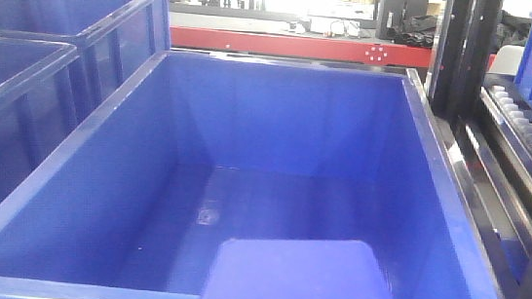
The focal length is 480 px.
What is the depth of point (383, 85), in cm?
66.8
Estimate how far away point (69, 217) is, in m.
0.429
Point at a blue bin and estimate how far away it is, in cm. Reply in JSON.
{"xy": [209, 151], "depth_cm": 73.7}
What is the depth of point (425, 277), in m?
0.427
